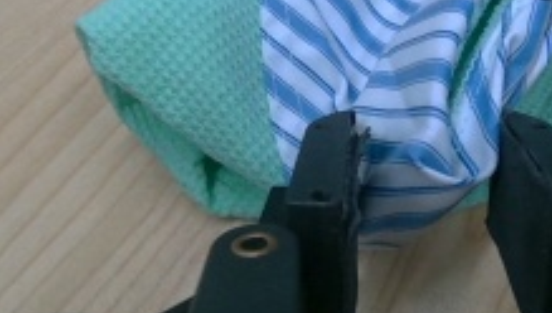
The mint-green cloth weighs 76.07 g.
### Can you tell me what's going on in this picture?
A black gripper is positioned around a bunched blue-and-white striped cloth, with a mint-green textured cloth beside it on a pale wood surface.

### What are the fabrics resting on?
a light wooden surface

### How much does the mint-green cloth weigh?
76.07 g

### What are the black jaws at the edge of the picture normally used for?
gripping and picking things up

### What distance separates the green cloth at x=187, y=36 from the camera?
about 137 mm

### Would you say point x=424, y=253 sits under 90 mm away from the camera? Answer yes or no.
no

